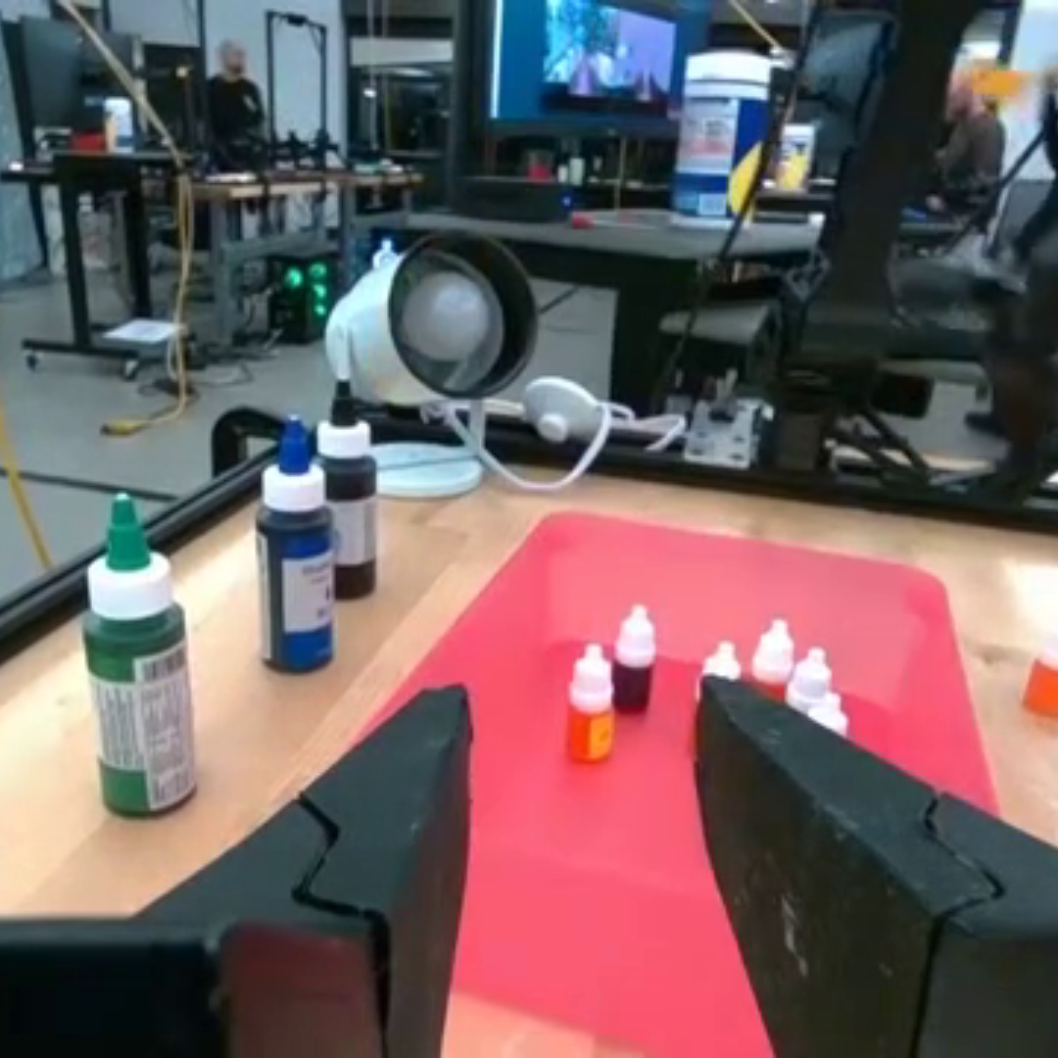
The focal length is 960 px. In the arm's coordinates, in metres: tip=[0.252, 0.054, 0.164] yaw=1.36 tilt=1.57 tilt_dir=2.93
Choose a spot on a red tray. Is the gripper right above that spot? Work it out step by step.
Red tray: pixel (601, 953)
Spot straight below the gripper: below the picture
Gap right in the picture ≈ 0.028 m
Gap up in the picture ≈ 0.111 m
Picture right, in the arm's axes = (cos(yaw), sin(yaw)) = (cos(1.36), sin(1.36)) = (0.209, 0.978)
Picture up, in the arm's axes = (-sin(yaw), cos(yaw)) = (-0.978, 0.209)
Move = gap right × picture right + gap up × picture up = 0.028 × (0.209, 0.978) + 0.111 × (-0.978, 0.209) = (-0.103, 0.051) m
New position = tip + move = (0.252, 0.054) + (-0.103, 0.051) = (0.149, 0.105) m
Distance to move = √((-0.103)² + 0.051²) = 0.115 m
Lined up (within 0.02 m)? 0.115 ≥ 0.02, so no
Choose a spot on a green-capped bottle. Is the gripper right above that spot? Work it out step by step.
Green-capped bottle: pixel (136, 618)
Spot straight below the gripper: below the picture
Gap right in the picture ≈ -0.125 m
Gap up in the picture ≈ 0.193 m
Picture right, in the arm's axes = (cos(yaw), sin(yaw)) = (cos(1.36), sin(1.36)) = (0.209, 0.978)
Picture up, in the arm's axes = (-sin(yaw), cos(yaw)) = (-0.978, 0.209)
Move = gap right × picture right + gap up × picture up = -0.125 × (0.209, 0.978) + 0.193 × (-0.978, 0.209) = (-0.215, -0.082) m
New position = tip + move = (0.252, 0.054) + (-0.215, -0.082) = (0.037, -0.028) m
Distance to move = √((-0.215)² + (-0.082)²) = 0.230 m
Lined up (within 0.02 m)? 0.230 ≥ 0.02, so no
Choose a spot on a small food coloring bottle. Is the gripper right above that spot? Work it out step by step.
Small food coloring bottle: pixel (592, 718)
Spot straight below the gripper: below the picture
Gap right in the picture ≈ 0.038 m
Gap up in the picture ≈ 0.235 m
Picture right, in the arm's axes = (cos(yaw), sin(yaw)) = (cos(1.36), sin(1.36)) = (0.209, 0.978)
Picture up, in the arm's axes = (-sin(yaw), cos(yaw)) = (-0.978, 0.209)
Move = gap right × picture right + gap up × picture up = 0.038 × (0.209, 0.978) + 0.235 × (-0.978, 0.209) = (-0.222, 0.086) m
New position = tip + move = (0.252, 0.054) + (-0.222, 0.086) = (0.030, 0.140) m
Distance to move = √((-0.222)² + 0.086²) = 0.238 m
Lined up (within 0.02 m)? 0.238 ≥ 0.02, so no
